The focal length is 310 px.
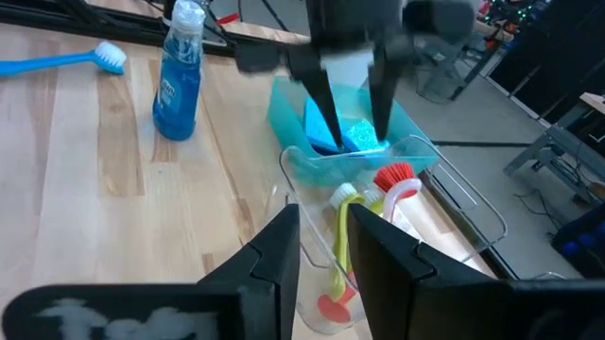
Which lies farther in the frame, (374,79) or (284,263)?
(374,79)

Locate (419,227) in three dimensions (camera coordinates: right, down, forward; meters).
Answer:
(0.179, 0.090, 0.464)

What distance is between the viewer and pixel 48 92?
380 millimetres

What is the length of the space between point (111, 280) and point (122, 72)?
1.043 ft

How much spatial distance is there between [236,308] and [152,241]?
30.2cm

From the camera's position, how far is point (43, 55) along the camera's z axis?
1.384 ft

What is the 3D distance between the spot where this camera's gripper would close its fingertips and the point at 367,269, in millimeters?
23

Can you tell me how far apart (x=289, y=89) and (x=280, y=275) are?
18.33 inches

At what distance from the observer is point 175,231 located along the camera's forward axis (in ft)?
1.033

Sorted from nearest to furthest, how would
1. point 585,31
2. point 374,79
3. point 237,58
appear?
point 237,58
point 374,79
point 585,31

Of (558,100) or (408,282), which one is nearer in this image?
(408,282)

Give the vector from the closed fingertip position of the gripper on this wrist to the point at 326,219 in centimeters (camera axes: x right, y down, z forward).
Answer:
(2.3, 4.9, 29.6)

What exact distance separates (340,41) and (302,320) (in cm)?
26.0

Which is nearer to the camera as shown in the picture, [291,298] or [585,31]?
[291,298]

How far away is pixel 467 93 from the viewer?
3.975 m

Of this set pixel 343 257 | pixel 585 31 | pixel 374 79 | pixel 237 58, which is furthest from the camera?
pixel 585 31

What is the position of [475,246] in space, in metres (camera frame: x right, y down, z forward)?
(0.274, 0.123, 0.480)

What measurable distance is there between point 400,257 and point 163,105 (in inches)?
14.84

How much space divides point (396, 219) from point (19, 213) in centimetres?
43.6

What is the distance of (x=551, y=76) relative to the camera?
3.891 m

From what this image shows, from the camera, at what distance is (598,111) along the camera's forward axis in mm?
2167

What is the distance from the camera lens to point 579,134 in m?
2.256

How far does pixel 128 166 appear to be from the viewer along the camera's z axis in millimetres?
348

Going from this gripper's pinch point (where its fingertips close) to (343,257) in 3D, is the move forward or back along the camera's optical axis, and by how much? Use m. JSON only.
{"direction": "forward", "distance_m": 0.200}

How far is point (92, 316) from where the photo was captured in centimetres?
3.6

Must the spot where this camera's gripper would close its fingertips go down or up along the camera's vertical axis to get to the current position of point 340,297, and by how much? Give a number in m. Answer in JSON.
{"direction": "down", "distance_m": 0.090}

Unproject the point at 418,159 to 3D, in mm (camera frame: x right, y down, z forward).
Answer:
(180, -13, 470)
